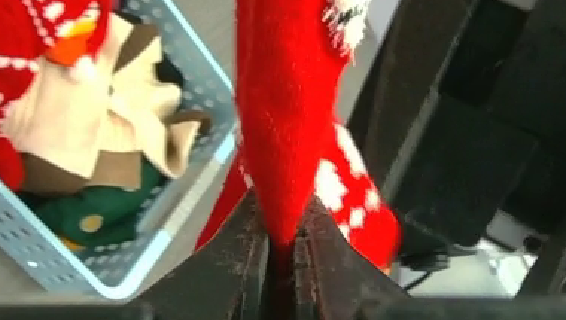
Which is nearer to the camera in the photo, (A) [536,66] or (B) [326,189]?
(B) [326,189]

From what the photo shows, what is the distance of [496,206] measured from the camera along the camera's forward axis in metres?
0.214

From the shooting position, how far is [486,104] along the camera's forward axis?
0.206m

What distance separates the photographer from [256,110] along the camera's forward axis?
106 mm

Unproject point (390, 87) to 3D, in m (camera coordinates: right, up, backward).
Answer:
(0.031, 0.021, -0.186)

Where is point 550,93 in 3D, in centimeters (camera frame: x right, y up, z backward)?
(8.3, 2.1, -19.7)

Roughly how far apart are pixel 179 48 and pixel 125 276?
197mm

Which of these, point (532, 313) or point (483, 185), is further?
point (483, 185)

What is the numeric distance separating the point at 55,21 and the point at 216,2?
284mm

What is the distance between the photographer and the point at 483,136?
209 mm

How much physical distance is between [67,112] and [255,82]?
35.9 cm

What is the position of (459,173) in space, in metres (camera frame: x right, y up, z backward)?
(0.059, -0.004, -0.214)

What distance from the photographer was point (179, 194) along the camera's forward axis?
488 mm

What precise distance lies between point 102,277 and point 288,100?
37.6 centimetres

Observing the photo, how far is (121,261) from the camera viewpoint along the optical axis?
0.452 m

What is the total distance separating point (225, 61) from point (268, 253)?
57.3 centimetres

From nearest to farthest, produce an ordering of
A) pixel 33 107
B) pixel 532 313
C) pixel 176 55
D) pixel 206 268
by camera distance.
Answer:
pixel 532 313
pixel 206 268
pixel 33 107
pixel 176 55

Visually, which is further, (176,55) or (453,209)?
(176,55)

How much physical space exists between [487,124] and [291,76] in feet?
0.407

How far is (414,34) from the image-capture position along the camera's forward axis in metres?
0.186

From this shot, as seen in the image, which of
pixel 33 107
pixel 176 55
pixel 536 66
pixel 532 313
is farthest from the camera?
pixel 176 55

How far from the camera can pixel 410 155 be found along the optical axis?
0.216 meters

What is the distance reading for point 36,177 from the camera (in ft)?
1.376
